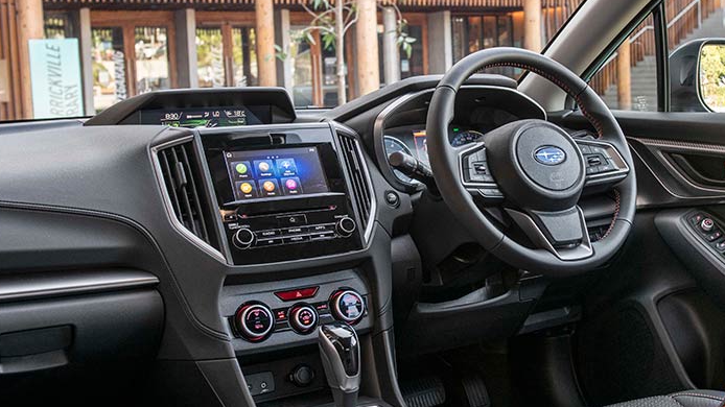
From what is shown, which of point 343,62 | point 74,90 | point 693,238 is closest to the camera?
point 693,238

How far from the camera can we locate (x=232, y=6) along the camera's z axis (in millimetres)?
4949

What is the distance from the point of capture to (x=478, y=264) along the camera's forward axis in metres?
2.31

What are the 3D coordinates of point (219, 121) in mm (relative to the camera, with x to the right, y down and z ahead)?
(-331, -192, 2324)

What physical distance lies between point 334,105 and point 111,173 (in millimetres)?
927

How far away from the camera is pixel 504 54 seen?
2.14m

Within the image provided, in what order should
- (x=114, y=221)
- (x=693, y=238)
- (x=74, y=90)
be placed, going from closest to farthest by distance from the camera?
(x=114, y=221)
(x=693, y=238)
(x=74, y=90)

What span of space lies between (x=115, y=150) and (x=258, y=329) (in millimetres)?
473

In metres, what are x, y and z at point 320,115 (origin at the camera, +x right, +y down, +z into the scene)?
(-0.11, -0.23, 2.61)

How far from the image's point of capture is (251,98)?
2381 millimetres

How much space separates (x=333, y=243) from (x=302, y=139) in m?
0.25

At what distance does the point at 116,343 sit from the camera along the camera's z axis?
6.72ft

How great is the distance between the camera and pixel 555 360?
2.73 m

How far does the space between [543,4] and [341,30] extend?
1141 millimetres

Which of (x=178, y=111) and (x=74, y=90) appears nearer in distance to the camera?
(x=178, y=111)

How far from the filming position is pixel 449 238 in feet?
7.47

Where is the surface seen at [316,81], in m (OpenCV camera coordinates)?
(-0.20, -0.52, 4.23)

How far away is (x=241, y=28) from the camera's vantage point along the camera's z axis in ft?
16.4

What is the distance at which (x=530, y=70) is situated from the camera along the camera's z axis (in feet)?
7.22

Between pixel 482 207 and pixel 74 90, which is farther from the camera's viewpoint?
pixel 74 90

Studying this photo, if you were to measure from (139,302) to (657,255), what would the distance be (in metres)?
1.34

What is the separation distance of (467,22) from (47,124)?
220 cm

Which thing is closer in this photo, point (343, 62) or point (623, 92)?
point (623, 92)
